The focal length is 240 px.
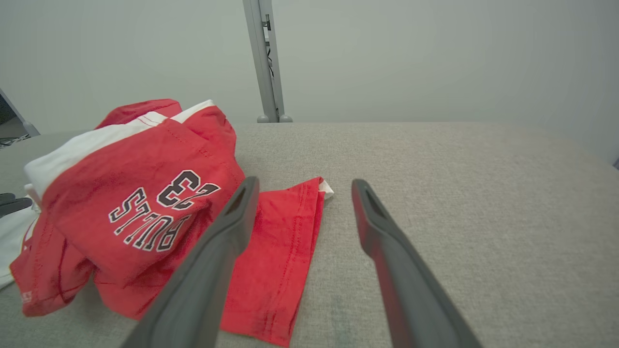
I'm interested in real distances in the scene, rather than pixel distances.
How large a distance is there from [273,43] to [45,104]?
0.880 meters

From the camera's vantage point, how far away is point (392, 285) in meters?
0.065

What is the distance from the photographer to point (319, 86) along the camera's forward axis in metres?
0.633

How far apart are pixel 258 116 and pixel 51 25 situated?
0.636 meters

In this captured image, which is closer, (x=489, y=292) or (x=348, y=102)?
(x=489, y=292)

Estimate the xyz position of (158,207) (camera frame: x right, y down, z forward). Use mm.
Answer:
(-98, 24, 154)

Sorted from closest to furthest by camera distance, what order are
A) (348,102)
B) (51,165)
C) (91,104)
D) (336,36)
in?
(51,165) → (336,36) → (348,102) → (91,104)

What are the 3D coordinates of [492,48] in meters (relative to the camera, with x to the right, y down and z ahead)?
(0.425, -0.281, 0.516)

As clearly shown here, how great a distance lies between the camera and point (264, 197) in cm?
22.8

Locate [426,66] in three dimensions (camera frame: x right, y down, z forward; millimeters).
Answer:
(293, -256, 564)

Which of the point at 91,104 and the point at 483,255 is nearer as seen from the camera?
the point at 483,255

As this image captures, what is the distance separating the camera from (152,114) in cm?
20.0

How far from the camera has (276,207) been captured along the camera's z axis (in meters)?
0.214

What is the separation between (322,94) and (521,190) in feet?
1.655

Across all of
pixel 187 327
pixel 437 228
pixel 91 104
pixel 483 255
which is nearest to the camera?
pixel 187 327

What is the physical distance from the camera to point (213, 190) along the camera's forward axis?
16.8 cm

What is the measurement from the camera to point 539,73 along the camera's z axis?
53.0cm

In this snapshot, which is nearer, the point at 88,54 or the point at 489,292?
the point at 489,292

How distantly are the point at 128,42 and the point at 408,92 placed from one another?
2.517 ft

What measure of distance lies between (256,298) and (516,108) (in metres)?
0.765

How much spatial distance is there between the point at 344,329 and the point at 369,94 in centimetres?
58.7

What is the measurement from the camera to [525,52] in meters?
0.509

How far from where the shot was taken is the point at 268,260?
7.26 inches
